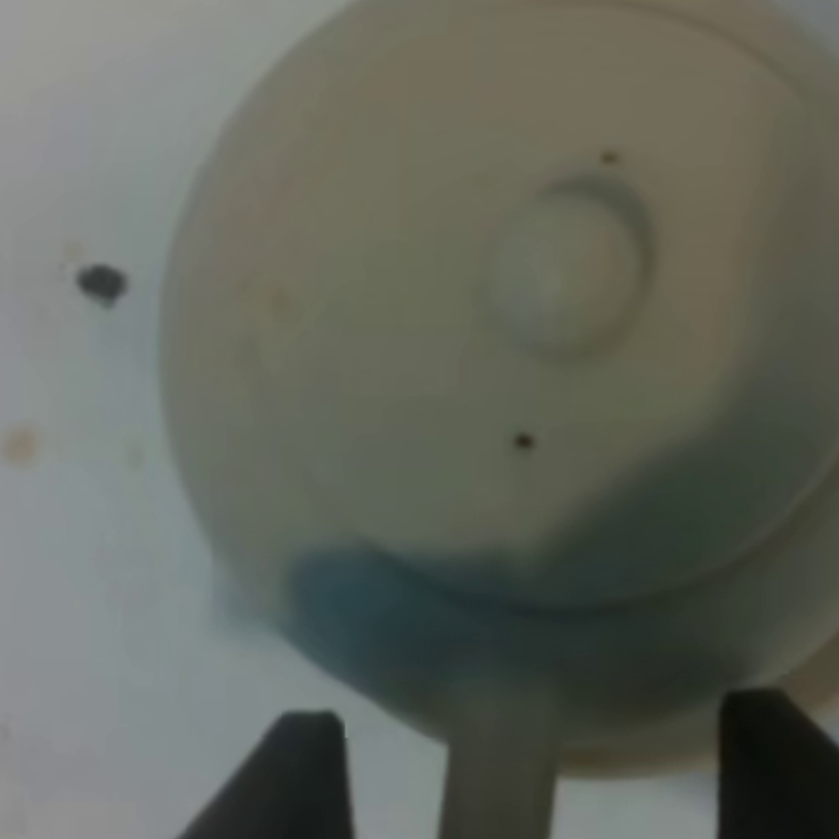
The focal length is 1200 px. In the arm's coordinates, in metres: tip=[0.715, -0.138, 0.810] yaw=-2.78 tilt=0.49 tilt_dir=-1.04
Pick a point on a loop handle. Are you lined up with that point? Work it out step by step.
Loop handle: at (498, 798)
Where the gripper would land: (502, 756)
Error right in the image ≈ 0.000 m
Error up in the image ≈ -0.003 m
Image right, in the arm's axes = (cos(yaw), sin(yaw)) = (cos(-2.78), sin(-2.78)) = (-0.935, -0.354)
Image up, in the arm's axes = (-sin(yaw), cos(yaw)) = (0.354, -0.935)
Move = error right × image right + error up × image up = 0.000 × (-0.935, -0.354) + (-0.003) × (0.354, -0.935) = (-0.001, 0.003) m
New position = tip + move = (0.715, -0.138) + (-0.001, 0.003) = (0.714, -0.135) m
Distance to move = √((-0.001)² + 0.003²) = 0.003 m
Lined up (within 0.02 m)? 0.003 < 0.02, so yes
